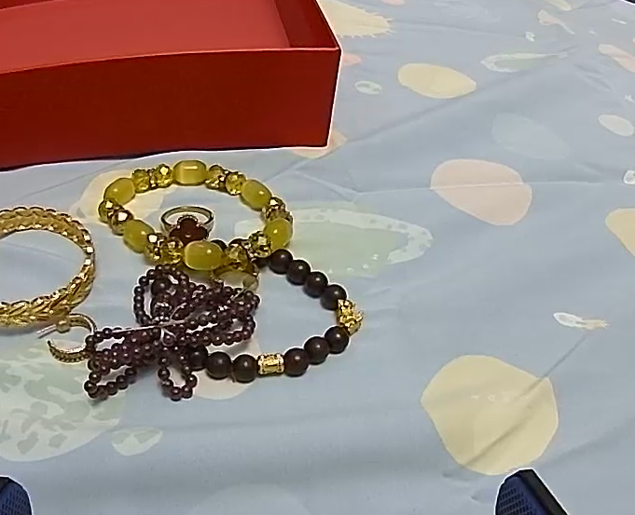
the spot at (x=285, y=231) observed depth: 20.8 cm
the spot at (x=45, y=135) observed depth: 22.8 cm
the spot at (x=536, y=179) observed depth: 26.4 cm
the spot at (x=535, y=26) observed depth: 42.4 cm
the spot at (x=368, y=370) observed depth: 17.9 cm
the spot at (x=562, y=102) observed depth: 32.7 cm
